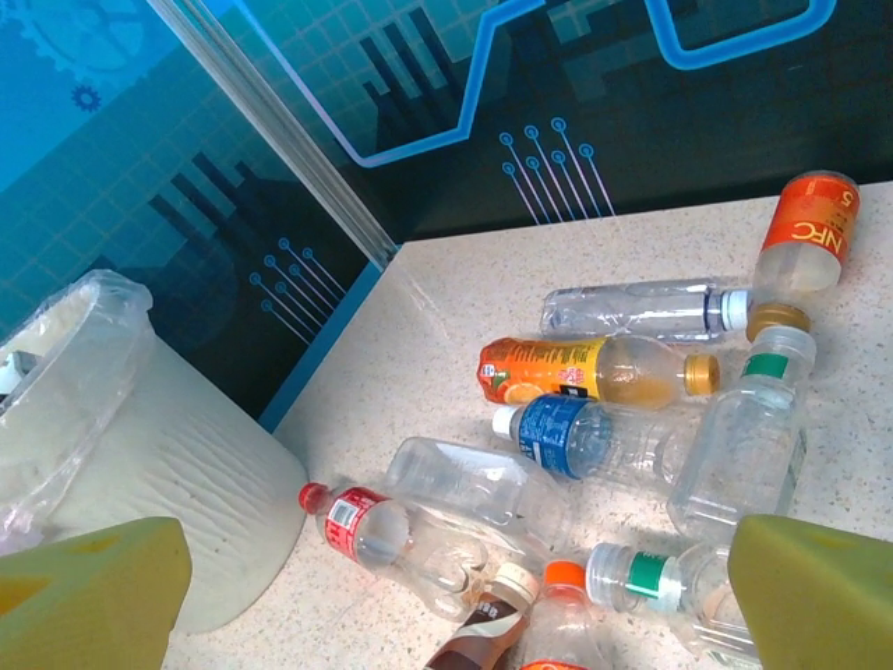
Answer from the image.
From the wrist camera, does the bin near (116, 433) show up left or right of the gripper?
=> I'd say left.
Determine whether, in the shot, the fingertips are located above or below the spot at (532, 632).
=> The fingertips appear above the spot at (532, 632) in the shot.
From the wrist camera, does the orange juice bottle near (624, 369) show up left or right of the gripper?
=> I'd say right.
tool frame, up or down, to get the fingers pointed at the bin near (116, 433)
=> Move down.
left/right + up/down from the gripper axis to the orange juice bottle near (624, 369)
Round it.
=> Shift 14 cm right and 14 cm down.
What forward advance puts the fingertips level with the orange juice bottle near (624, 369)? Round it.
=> Close to 31 cm.
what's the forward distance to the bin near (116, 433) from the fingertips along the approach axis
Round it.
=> 30 cm in the pointing direction.
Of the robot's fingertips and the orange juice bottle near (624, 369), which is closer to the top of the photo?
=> The orange juice bottle near (624, 369) is closer to the top edge than the robot's fingertips.
